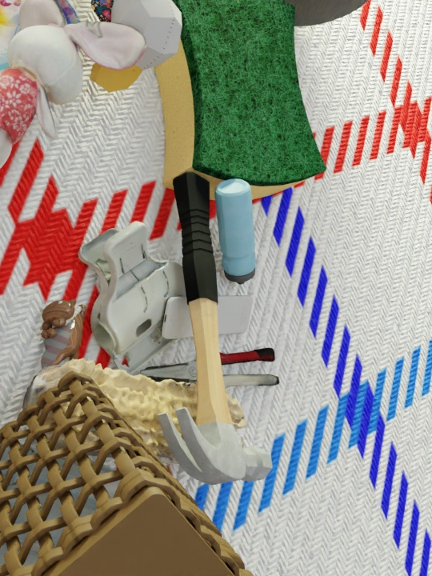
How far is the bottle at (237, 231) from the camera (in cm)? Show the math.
Edge pixels: (231, 178), (241, 283)
Actual size ≈ 12.0 cm
Apparent size = √((241 - 231)² + (283 - 178)²) = 105 px
Focal length ≈ 730 px
Distance = focal length · actual size / apparent size = 730 · 12.0 / 105 = 83.4 cm
